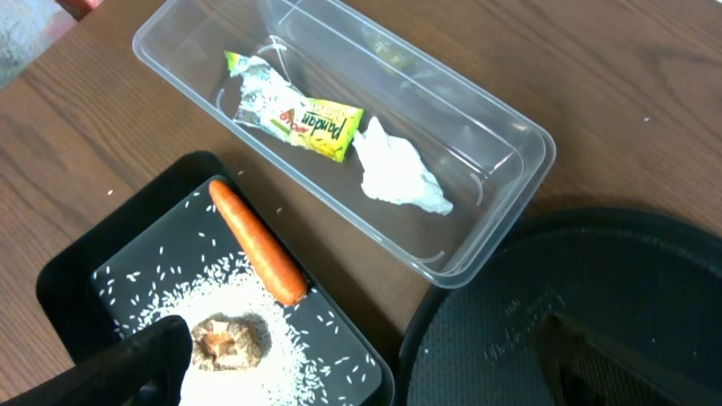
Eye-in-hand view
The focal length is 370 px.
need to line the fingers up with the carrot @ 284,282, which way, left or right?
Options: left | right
left
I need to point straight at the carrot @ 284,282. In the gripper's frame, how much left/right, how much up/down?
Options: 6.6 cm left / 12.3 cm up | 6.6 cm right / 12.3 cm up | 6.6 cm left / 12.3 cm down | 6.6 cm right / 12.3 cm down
6.6 cm left / 12.3 cm down
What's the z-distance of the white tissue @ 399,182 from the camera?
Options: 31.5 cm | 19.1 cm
31.5 cm
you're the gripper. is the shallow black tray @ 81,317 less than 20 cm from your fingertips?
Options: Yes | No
No
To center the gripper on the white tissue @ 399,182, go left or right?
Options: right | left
right
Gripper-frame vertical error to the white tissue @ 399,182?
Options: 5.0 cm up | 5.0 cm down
5.0 cm down
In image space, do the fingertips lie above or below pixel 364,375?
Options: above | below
above
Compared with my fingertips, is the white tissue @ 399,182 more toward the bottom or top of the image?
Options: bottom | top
top
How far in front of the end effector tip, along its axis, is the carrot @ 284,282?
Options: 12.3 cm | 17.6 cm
17.6 cm
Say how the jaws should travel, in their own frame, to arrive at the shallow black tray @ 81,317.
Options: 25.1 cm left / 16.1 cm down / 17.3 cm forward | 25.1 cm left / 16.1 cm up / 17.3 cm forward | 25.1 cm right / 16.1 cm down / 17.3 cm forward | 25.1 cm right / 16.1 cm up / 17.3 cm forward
25.1 cm left / 16.1 cm down / 17.3 cm forward
